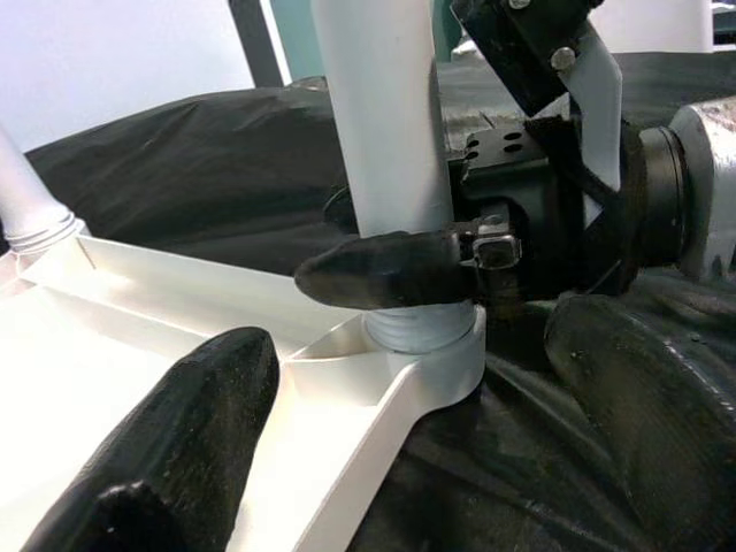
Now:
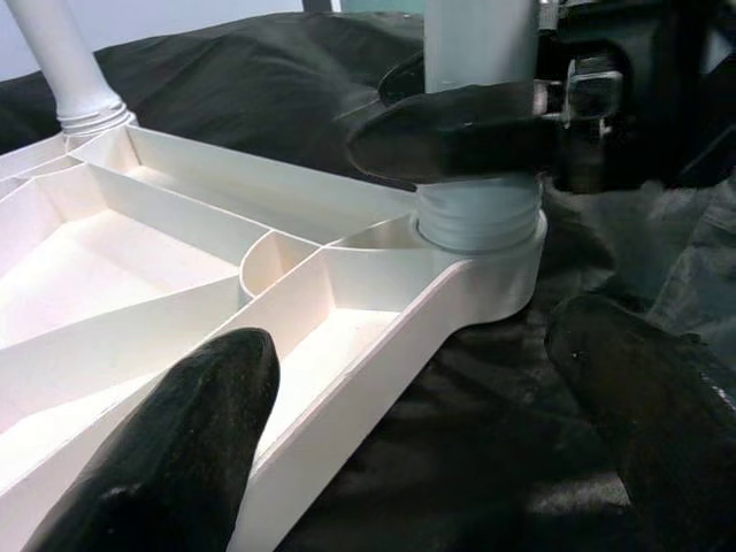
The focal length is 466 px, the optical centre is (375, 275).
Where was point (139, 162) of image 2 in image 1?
[94, 269]
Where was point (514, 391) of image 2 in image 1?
[483, 466]
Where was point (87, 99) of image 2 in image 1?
[35, 216]
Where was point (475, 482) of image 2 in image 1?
out of view
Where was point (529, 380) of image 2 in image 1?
[495, 451]
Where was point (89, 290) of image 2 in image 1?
[57, 420]
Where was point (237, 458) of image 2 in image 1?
on the gripper
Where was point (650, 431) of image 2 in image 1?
on the gripper
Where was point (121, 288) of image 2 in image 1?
[90, 413]
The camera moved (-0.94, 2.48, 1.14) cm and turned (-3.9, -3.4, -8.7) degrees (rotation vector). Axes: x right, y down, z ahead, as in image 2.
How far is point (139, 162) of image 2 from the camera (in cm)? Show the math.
Same point in image 1: (94, 269)
Lens distortion: small
Corrected for the turn = (94, 269) rotated by (3.9, 3.4, 8.7) degrees = (135, 199)
Parallax in y = 199 - 162 = 37 px
Pixels from centre = 199 - 275 = -76 px
Depth = (focal length * move down - pixels from centre * move ahead) / parallax = (466 * 2.48 - (-76) * 1.14) / 37 = (1155.68 - (-86.64)) / 37 = 1242.32 / 37 = 33.6 cm
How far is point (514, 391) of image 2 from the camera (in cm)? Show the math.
Same point in image 1: (483, 466)
Lens distortion: small
Corrected for the turn = (483, 466) rotated by (3.9, 3.4, 8.7) degrees = (482, 448)
Parallax in y = 448 - 391 = 57 px
Pixels from centre = 448 - 275 = 173 px
Depth = (focal length * move down - pixels from centre * move ahead) / parallax = (466 * 2.48 - 173 * 1.14) / 57 = (1155.68 - 197.22) / 57 = 958.46 / 57 = 16.8 cm
